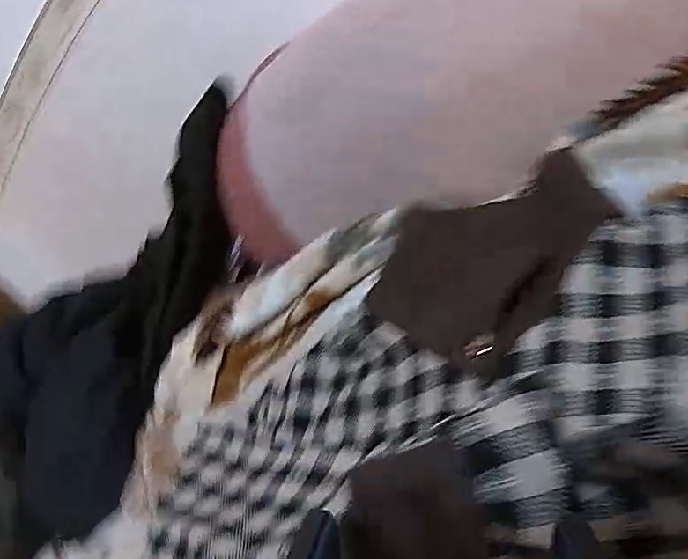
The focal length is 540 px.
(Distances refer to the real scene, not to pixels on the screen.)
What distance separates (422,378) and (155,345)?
1.313 ft

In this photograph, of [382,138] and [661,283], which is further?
[382,138]

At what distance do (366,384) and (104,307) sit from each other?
43.4 centimetres

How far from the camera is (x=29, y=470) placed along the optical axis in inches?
21.55

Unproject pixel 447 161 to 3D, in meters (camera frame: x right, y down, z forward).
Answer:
(0.085, -0.104, 0.456)

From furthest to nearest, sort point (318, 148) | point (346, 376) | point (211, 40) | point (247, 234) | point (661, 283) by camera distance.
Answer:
point (211, 40), point (247, 234), point (318, 148), point (346, 376), point (661, 283)

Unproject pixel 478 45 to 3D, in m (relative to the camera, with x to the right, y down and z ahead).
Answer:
(0.100, -0.196, 0.407)

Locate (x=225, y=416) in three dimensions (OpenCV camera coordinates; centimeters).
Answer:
(-10.9, 11.9, 47.1)

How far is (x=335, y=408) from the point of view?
34.6cm

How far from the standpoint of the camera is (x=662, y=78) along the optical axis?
333 millimetres

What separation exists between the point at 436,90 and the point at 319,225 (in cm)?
17.8

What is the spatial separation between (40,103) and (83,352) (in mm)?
618

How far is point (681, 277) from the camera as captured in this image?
0.206 meters

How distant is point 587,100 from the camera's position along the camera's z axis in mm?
377

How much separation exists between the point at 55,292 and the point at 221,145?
1.051ft

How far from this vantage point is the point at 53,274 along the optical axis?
1.200m

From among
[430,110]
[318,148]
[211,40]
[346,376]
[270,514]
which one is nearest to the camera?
[270,514]

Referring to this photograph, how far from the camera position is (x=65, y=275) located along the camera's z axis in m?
1.185

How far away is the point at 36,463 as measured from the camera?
1.773 ft

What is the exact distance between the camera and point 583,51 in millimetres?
364

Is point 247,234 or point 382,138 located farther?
point 247,234

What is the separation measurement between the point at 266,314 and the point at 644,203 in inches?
14.13

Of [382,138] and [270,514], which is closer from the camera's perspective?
[270,514]
